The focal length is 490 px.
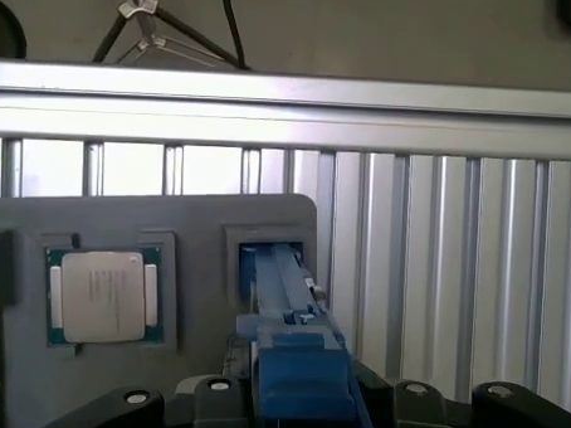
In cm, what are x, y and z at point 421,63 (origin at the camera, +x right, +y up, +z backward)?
(30.8, 34.2, -113.1)

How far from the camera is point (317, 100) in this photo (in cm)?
25.5

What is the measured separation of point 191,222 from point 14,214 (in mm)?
85

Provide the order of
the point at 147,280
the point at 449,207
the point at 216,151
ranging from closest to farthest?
the point at 147,280 → the point at 216,151 → the point at 449,207

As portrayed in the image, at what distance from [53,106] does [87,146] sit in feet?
0.08

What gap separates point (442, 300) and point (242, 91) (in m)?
0.15

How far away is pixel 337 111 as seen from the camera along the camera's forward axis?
26.0 cm

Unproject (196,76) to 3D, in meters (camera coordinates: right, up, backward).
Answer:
(-0.045, 0.070, -0.244)

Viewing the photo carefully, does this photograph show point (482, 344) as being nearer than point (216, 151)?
No

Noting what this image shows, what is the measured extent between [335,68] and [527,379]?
91.5 cm

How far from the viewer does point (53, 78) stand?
0.23m

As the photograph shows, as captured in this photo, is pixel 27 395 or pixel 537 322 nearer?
pixel 27 395

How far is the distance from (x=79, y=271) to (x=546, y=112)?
0.840 feet

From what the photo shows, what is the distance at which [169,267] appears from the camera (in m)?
0.23

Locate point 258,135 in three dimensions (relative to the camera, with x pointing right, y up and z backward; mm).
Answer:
(-14, 40, -251)

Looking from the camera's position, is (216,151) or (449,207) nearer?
(216,151)

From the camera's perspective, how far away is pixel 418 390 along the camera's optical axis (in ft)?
0.35

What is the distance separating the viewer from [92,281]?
21.9 centimetres

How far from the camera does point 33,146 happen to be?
23.3cm

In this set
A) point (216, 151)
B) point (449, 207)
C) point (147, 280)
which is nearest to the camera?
point (147, 280)

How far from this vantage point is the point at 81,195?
0.776ft

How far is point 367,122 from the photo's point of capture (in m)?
0.26

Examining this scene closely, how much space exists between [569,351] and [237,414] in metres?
0.26
